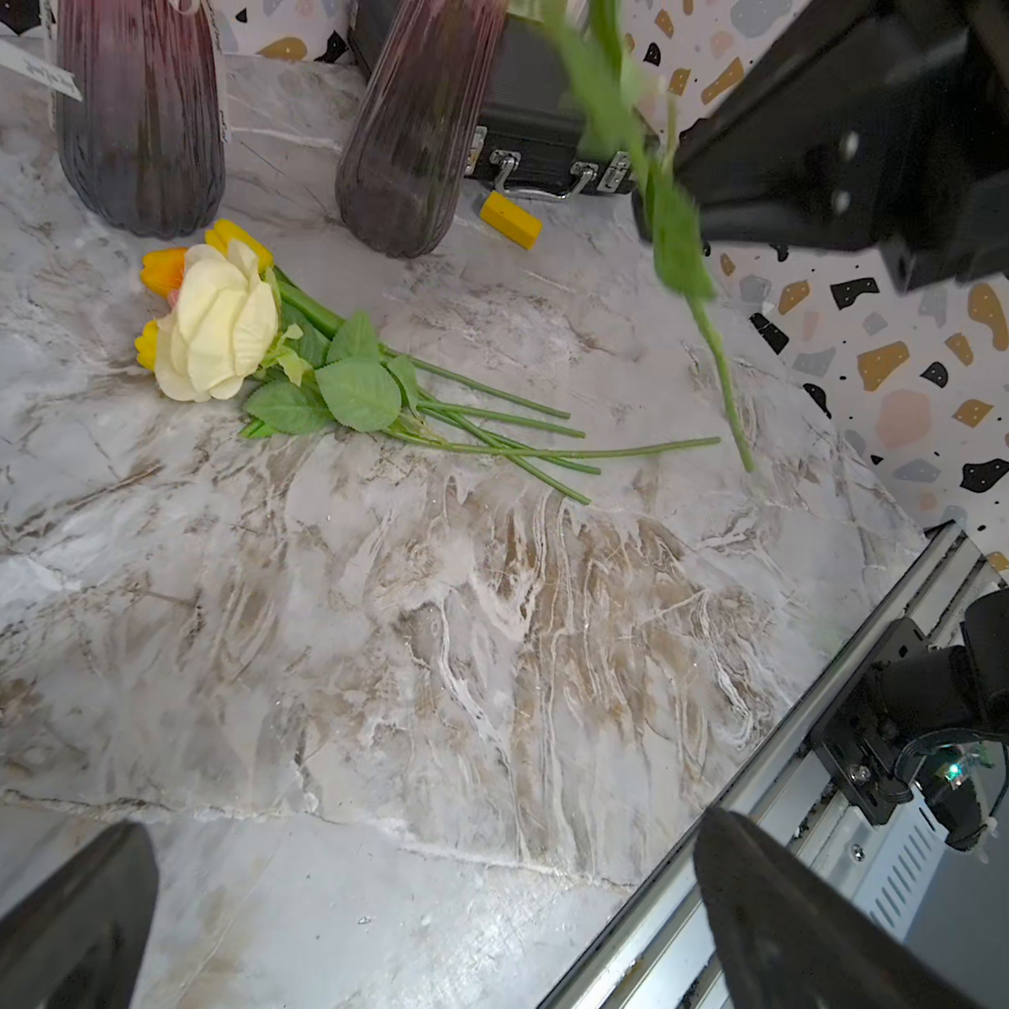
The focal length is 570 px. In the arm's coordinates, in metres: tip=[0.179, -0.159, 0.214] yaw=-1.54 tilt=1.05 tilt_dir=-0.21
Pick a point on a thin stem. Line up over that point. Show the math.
Thin stem: at (456, 408)
Where the gripper would land: (259, 869)
Gap right in the image: about 0.102 m
Gap up in the image: about 0.279 m
Image right, in the arm's axes = (cos(yaw), sin(yaw)) = (cos(-1.54), sin(-1.54)) = (0.031, -1.000)
Image up, in the arm's axes = (-sin(yaw), cos(yaw)) = (1.000, 0.031)
Move = gap right * image right + gap up * image up = 0.102 * (0.031, -1.000) + 0.279 * (1.000, 0.031) = (0.282, -0.093) m
Target = tip + move = (0.179, -0.159) + (0.282, -0.093) = (0.461, -0.252) m
Length of the move = sqrt(0.282^2 + (-0.093)^2) = 0.297 m
Lined up before moving (within 0.02 m)? 0.297 >= 0.02, so no
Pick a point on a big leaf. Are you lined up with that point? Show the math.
Big leaf: at (355, 383)
Where the gripper would land: (259, 869)
Gap right in the image: about 0.015 m
Gap up in the image: about 0.233 m
Image right, in the arm's axes = (cos(yaw), sin(yaw)) = (cos(-1.54), sin(-1.54)) = (0.031, -1.000)
Image up, in the arm's axes = (-sin(yaw), cos(yaw)) = (1.000, 0.031)
Move = gap right * image right + gap up * image up = 0.015 * (0.031, -1.000) + 0.233 * (1.000, 0.031) = (0.233, -0.008) m
Target = tip + move = (0.179, -0.159) + (0.233, -0.008) = (0.412, -0.167) m
Length of the move = sqrt(0.233^2 + (-0.008)^2) = 0.233 m
Lined up (within 0.02 m)? 0.233 >= 0.02, so no
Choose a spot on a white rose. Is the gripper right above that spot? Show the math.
White rose: at (220, 327)
Where the gripper would land: (259, 869)
Gap right in the image: about -0.061 m
Gap up in the image: about 0.220 m
Image right, in the arm's axes = (cos(yaw), sin(yaw)) = (cos(-1.54), sin(-1.54)) = (0.031, -1.000)
Image up, in the arm's axes = (-sin(yaw), cos(yaw)) = (1.000, 0.031)
Move = gap right * image right + gap up * image up = -0.061 * (0.031, -1.000) + 0.220 * (1.000, 0.031) = (0.218, 0.068) m
Target = tip + move = (0.179, -0.159) + (0.218, 0.068) = (0.397, -0.091) m
Length of the move = sqrt(0.218^2 + 0.068^2) = 0.228 m
Lined up (within 0.02 m)? 0.228 >= 0.02, so no
